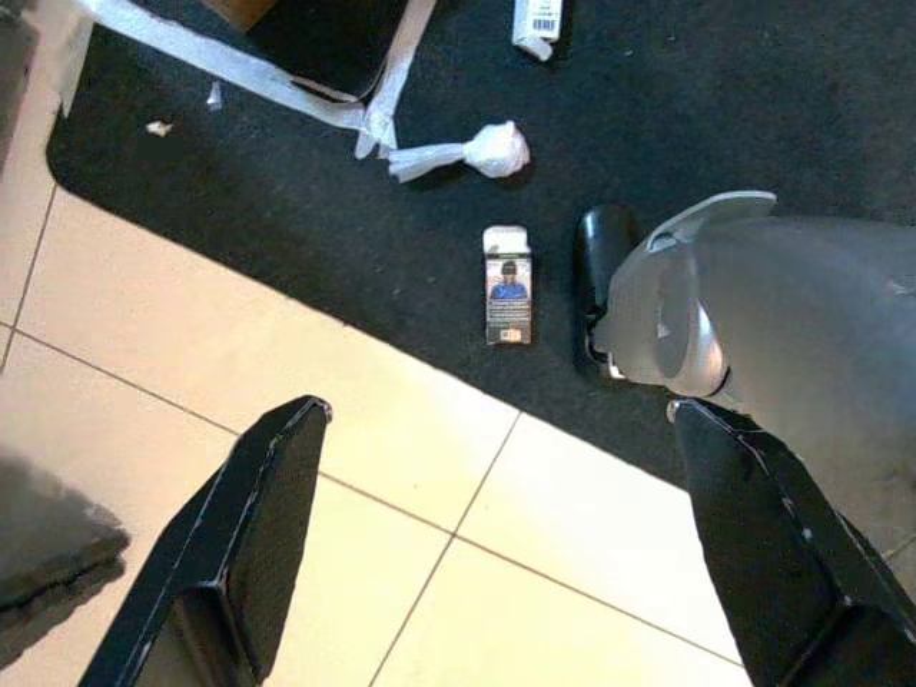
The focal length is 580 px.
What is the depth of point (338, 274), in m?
0.629
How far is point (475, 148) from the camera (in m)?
0.572
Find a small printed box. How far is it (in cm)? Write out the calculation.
Position in the image: (507, 251)
Edge pixels: (507, 226), (510, 342)
Apparent size = sqrt((510 - 507)**2 + (342 - 226)**2) = 116 px
Physical size ~ 12.2 cm
Distance = focal length * physical size / apparent size = 580 * 12.2 / 116 = 61.0 cm
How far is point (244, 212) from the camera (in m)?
0.622
